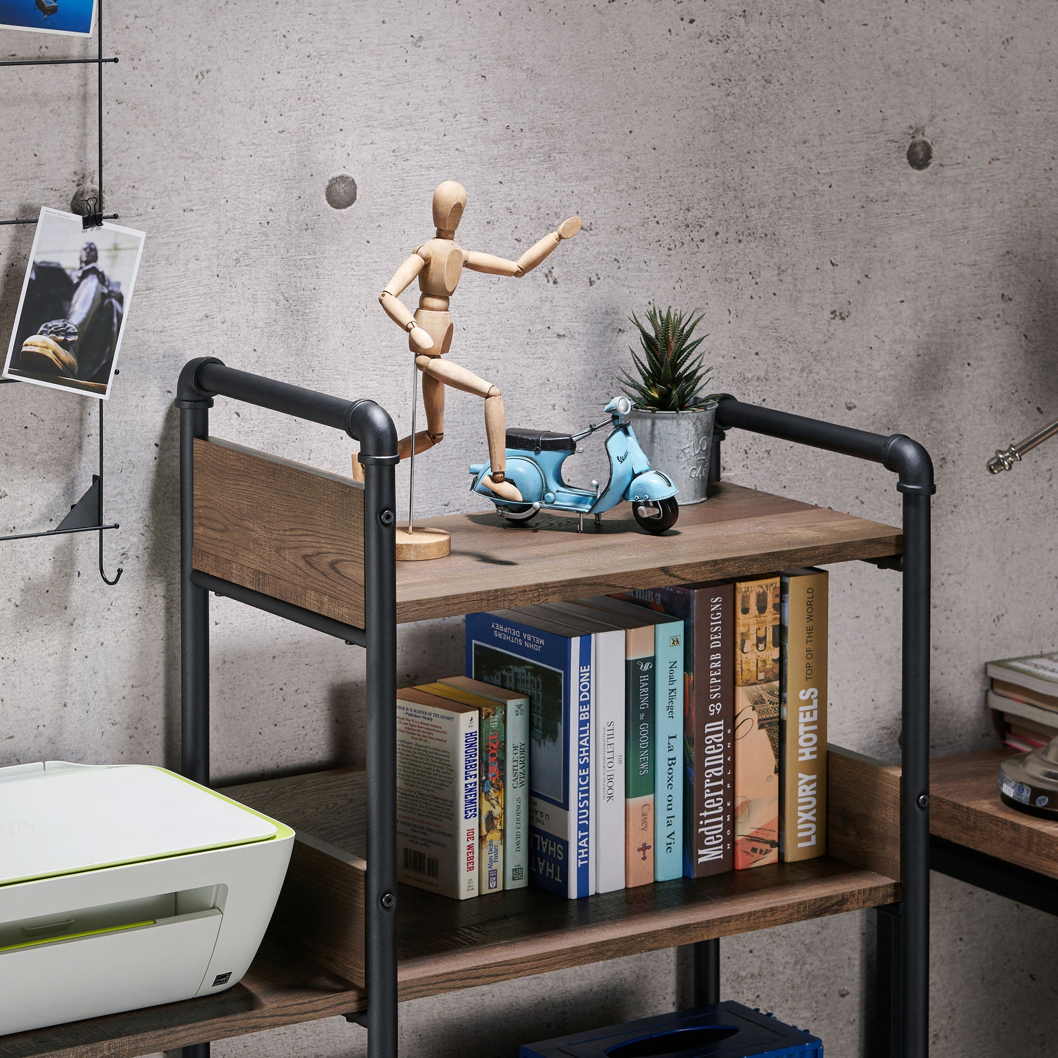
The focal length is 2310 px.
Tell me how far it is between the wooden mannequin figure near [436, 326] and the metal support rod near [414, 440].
Around 0.10 m, point to point.
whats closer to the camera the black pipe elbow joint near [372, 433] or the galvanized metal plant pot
Going with the black pipe elbow joint.
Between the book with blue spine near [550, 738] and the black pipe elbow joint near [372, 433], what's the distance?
They're about 0.40 m apart.
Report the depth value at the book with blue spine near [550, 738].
It's 2.06 m away.
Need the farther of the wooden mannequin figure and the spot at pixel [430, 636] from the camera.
The spot at pixel [430, 636], I'd say.
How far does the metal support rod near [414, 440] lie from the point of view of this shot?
That's 2.01 m.
